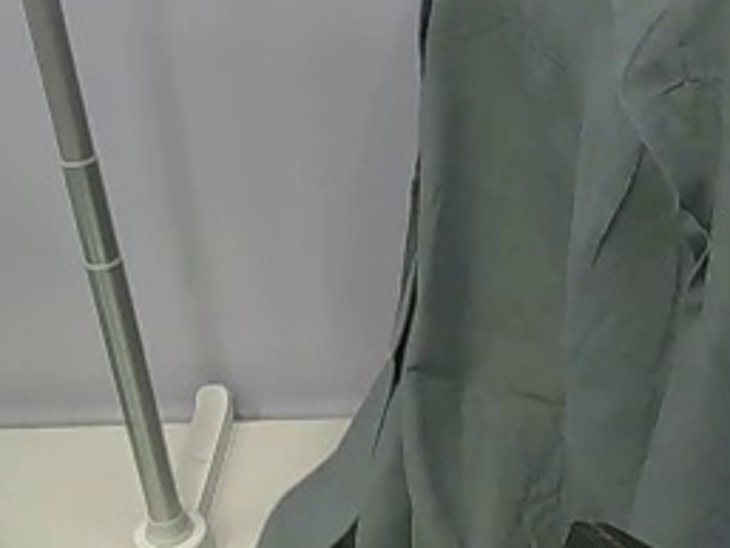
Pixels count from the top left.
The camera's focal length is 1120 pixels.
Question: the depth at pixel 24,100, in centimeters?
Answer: roughly 84.6 centimeters

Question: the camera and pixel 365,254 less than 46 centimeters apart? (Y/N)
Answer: N

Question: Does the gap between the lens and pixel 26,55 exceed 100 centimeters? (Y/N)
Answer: N

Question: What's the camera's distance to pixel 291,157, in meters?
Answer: roughly 0.844 meters

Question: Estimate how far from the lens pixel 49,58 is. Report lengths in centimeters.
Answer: roughly 61.0 centimeters

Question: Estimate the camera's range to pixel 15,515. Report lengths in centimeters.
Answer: roughly 87.4 centimeters

